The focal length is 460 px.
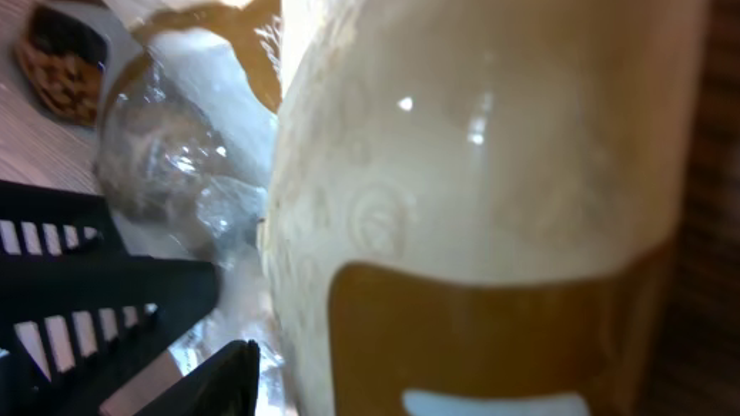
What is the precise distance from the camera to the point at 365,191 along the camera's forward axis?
0.216 feet

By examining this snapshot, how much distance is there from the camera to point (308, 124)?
75 mm

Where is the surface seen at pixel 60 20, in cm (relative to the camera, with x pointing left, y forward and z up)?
(8.1, 12.2, 4.9)

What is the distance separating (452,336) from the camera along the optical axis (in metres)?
0.061

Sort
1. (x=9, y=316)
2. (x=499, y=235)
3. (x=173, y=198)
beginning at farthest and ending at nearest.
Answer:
(x=173, y=198), (x=9, y=316), (x=499, y=235)

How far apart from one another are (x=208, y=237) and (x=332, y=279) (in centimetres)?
6.3

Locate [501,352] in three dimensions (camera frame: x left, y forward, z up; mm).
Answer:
(-17, 60, -19)

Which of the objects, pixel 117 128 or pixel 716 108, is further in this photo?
pixel 117 128

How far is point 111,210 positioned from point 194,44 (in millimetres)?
56

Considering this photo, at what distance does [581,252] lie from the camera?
0.200 feet

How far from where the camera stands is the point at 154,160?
119mm

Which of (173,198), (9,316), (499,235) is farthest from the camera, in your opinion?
(173,198)

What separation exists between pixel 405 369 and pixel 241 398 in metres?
0.040

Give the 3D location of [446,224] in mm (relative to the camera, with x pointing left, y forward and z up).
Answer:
(-10, 61, -2)

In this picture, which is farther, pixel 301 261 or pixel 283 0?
pixel 283 0

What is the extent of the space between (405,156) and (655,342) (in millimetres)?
58

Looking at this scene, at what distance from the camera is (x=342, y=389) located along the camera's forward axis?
7.2cm

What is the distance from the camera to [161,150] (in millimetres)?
118

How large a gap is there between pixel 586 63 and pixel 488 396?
4.6 cm

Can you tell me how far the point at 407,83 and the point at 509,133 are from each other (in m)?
0.016

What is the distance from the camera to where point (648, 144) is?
0.218 ft

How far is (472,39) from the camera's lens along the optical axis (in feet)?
0.196

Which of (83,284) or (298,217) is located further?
(83,284)
